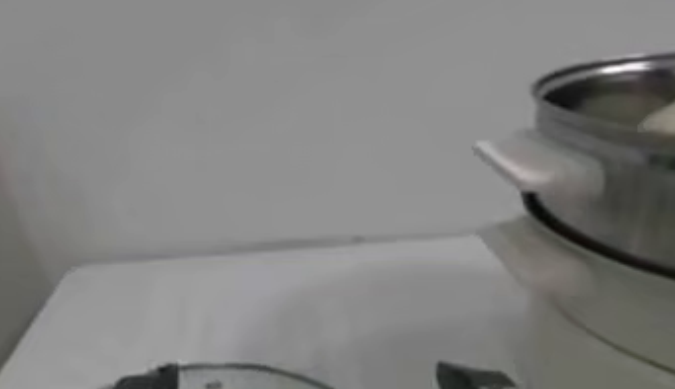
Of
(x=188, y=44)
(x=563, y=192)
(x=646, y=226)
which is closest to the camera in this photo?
(x=646, y=226)

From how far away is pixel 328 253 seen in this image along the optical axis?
73.6cm

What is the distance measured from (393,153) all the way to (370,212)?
0.074 meters

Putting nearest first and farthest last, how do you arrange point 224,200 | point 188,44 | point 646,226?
1. point 646,226
2. point 188,44
3. point 224,200

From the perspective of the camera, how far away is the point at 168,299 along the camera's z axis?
648 mm

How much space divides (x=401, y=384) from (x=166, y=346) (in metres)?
0.210

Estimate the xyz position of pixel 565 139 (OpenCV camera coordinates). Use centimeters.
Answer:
(12.6, -3.0, 37.8)

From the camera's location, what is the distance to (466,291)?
2.117ft

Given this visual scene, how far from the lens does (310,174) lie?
0.739 meters

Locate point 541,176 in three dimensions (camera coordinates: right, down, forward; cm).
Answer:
(10.9, -0.9, 36.3)

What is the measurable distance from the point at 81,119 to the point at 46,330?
0.774ft

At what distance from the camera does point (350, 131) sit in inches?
28.60

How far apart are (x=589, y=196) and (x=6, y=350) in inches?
28.11

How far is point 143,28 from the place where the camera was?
672 millimetres

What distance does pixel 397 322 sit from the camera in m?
0.592

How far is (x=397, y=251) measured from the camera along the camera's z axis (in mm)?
734

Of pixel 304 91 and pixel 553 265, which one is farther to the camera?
pixel 304 91

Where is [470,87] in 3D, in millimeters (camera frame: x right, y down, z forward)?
(142, -114, 723)

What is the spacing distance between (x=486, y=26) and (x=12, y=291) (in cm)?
62.4

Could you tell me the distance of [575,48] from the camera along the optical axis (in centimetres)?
71.9

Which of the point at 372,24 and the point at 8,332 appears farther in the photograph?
the point at 8,332

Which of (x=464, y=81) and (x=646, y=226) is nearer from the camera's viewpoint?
(x=646, y=226)

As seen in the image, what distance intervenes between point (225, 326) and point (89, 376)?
13.0 cm
